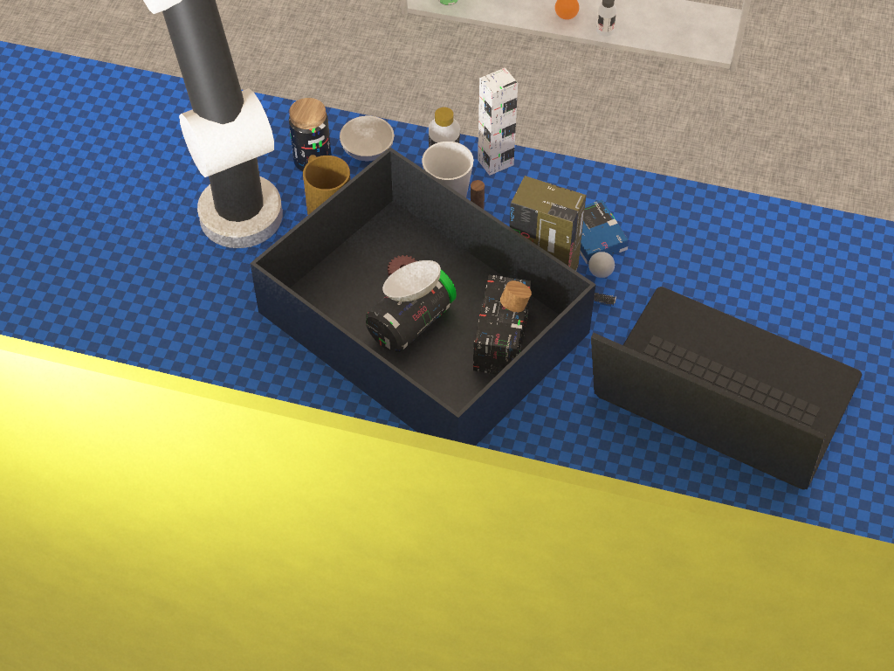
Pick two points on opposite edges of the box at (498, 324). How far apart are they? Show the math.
Actual span ≈ 6.7 cm
Edges: (479, 321), (524, 330)
Span in pixels = √((524 - 479)² + (330 - 321)²) = 46 px
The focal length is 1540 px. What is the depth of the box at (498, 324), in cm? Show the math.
Distance = focal length · actual span / span in pixels = 1540 · 6.7 / 46 = 224.3 cm
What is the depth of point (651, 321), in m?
2.301
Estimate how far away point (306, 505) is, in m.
1.979
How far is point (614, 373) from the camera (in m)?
2.121
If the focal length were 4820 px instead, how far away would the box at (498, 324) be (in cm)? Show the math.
Distance = focal length · actual span / span in pixels = 4820 · 6.7 / 46 = 702.0 cm
